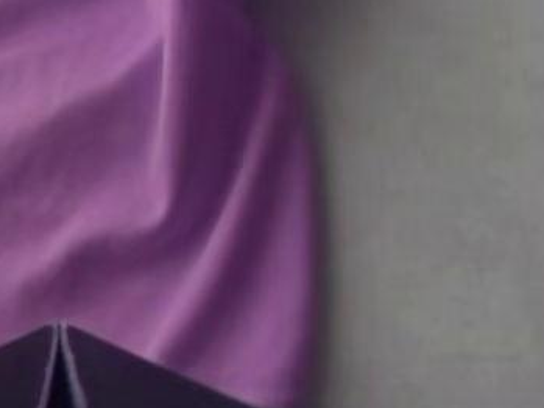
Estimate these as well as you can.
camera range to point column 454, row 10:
16.1 cm
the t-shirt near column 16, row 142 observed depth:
16.1 cm
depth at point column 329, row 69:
16.4 cm
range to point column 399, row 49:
16.2 cm
